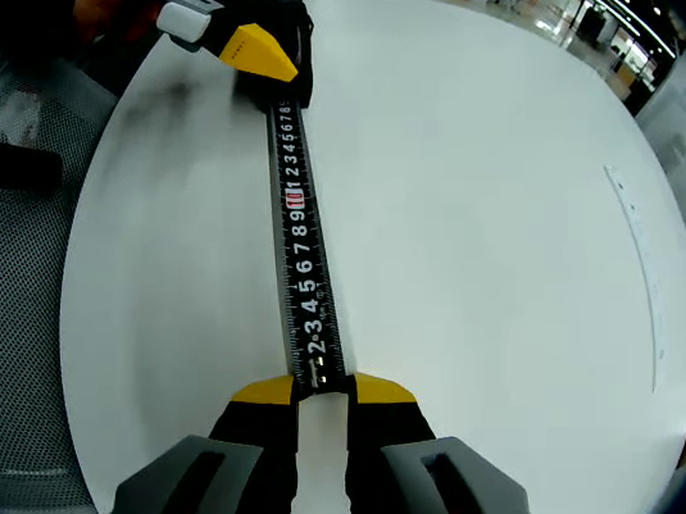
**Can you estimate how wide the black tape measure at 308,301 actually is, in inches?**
0.9 in.

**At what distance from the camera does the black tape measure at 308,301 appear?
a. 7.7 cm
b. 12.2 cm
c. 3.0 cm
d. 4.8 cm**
b.

